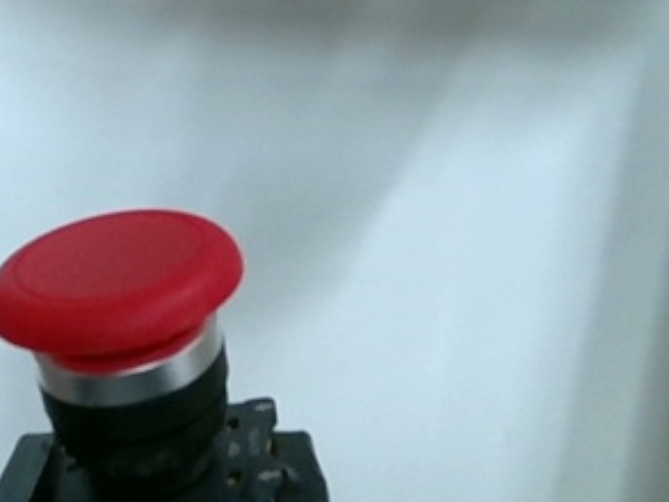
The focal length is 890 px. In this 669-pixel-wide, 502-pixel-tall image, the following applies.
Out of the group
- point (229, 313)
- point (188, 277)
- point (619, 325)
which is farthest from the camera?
point (619, 325)

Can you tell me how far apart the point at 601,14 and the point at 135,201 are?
115mm

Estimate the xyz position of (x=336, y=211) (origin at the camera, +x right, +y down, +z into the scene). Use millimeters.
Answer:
(0, -10, 216)

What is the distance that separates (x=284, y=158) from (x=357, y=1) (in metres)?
0.040

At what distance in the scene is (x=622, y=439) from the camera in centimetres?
26.8

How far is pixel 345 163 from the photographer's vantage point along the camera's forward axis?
0.691 ft

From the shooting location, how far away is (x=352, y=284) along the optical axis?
0.227 meters

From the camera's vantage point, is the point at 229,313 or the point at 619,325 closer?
the point at 229,313

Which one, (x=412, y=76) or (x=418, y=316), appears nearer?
(x=412, y=76)

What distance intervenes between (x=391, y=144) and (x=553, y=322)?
0.070 m

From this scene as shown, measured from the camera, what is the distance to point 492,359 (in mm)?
245

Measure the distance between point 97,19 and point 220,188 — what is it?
0.161ft

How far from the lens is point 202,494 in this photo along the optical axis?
13.7 centimetres

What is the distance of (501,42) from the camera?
203 millimetres

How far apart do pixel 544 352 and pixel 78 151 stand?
0.440 ft

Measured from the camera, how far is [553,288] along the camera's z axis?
0.783 ft

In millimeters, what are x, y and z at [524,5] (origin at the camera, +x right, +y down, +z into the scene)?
(42, -56, 201)

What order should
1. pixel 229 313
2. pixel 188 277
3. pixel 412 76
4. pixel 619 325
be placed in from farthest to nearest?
pixel 619 325 > pixel 229 313 > pixel 412 76 > pixel 188 277

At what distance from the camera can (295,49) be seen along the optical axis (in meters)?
0.195

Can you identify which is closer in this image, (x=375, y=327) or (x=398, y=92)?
(x=398, y=92)

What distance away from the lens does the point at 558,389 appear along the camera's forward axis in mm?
255

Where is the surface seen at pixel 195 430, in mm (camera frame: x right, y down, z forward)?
(-21, 27, 136)

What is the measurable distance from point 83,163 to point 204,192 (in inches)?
1.15
